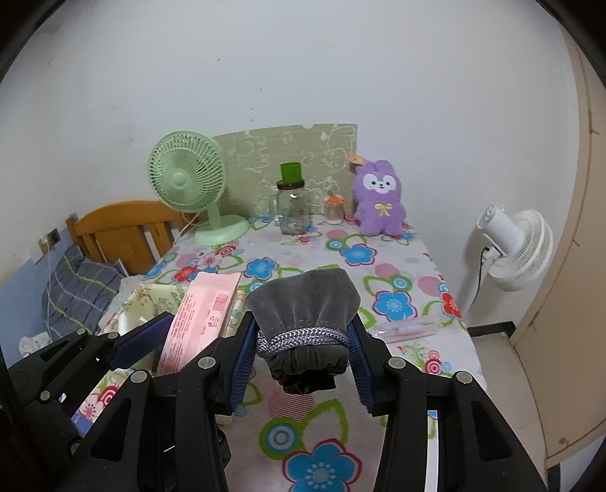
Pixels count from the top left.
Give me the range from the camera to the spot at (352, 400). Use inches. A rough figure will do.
roughly 10 in
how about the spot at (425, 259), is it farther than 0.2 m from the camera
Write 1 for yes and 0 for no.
1
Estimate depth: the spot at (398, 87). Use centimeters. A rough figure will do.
roughly 49 cm
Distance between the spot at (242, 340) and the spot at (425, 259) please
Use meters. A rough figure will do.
roughly 0.50 m
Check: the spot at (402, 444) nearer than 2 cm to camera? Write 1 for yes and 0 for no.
0
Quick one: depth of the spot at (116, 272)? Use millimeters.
roughly 840 mm
